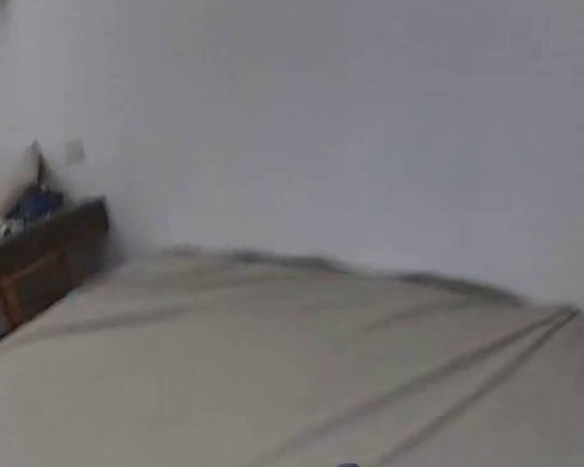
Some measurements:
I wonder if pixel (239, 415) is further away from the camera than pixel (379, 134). No
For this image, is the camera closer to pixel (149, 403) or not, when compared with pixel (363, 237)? Yes
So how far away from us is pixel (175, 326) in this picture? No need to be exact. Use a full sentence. The image puts pixel (175, 326) at a depth of 85 centimetres.
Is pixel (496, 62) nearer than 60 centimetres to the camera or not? No
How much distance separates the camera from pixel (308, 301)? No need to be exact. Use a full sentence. Pixel (308, 301) is at a depth of 91 centimetres.
